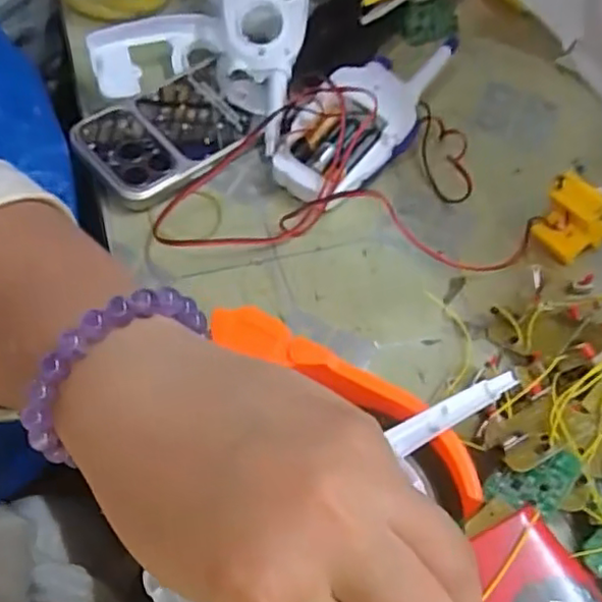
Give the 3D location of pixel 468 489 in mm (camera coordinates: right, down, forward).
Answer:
(65, 76, 243)

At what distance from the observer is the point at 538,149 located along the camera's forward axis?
1.595 ft

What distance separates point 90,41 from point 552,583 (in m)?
0.467

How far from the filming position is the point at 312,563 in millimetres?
126

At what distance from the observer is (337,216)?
0.438 metres

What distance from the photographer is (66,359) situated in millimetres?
176

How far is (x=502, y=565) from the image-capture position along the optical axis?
20.3cm

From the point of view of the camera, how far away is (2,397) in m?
0.272

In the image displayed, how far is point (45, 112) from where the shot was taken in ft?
1.525

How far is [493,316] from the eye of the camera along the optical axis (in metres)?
0.383

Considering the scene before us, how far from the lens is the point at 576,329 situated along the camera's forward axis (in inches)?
14.34

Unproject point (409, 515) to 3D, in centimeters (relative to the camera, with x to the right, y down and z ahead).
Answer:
(2.5, 5.1, 14.3)

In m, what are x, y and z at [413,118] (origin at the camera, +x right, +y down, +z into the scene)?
(0.072, -0.110, 0.463)
